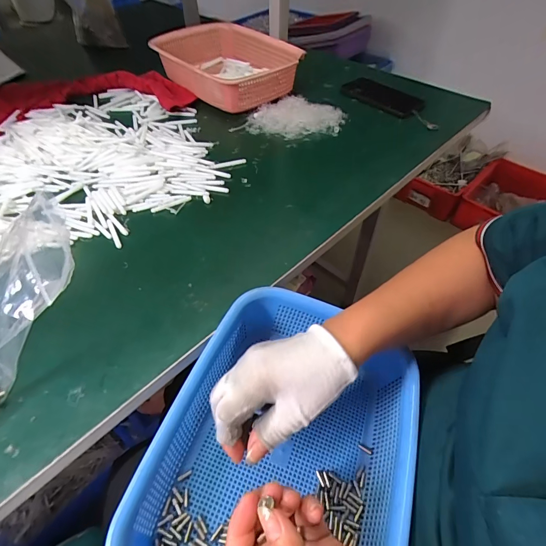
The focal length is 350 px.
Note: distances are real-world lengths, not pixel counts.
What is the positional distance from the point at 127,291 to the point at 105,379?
10.7 centimetres

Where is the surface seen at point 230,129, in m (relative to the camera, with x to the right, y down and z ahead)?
(-0.075, -0.255, 0.617)

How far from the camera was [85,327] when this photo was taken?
14.70 inches

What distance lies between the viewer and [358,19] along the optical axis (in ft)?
4.898

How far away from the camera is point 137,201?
1.621 feet

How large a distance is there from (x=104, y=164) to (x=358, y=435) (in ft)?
1.711

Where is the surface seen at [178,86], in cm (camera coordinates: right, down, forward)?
(-19.0, -37.4, 69.3)

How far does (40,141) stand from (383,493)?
2.273ft

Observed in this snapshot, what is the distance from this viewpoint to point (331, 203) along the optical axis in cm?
49.4

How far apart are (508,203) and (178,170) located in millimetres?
1296

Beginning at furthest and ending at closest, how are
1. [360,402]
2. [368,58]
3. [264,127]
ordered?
[368,58], [264,127], [360,402]

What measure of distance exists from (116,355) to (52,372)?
0.061 metres

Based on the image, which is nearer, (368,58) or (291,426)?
(291,426)

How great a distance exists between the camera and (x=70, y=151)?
0.561 metres

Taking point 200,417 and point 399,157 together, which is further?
point 399,157

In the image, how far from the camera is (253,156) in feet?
1.857

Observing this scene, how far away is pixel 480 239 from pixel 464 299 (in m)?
0.061

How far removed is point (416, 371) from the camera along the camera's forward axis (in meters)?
0.351

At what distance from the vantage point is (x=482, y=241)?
0.336 m

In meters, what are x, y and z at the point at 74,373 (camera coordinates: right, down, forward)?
(-0.193, 0.098, 0.336)

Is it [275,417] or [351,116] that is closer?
[275,417]

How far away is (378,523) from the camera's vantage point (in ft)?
1.031

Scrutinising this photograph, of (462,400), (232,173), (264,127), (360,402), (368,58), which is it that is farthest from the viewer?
(368,58)
